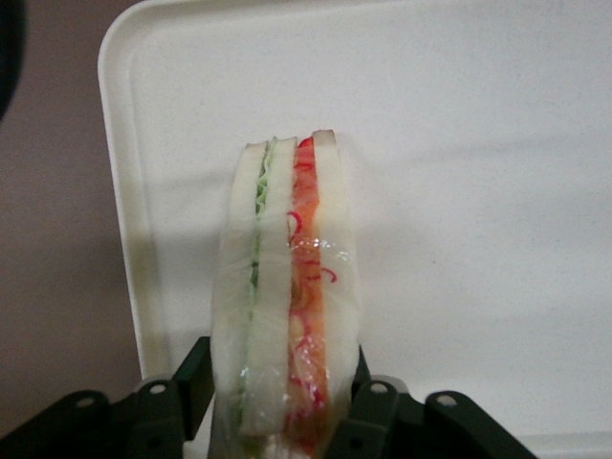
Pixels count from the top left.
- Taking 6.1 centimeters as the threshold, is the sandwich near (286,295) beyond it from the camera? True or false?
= True.
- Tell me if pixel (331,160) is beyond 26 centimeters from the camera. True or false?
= False.
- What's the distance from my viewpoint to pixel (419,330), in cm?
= 20.3
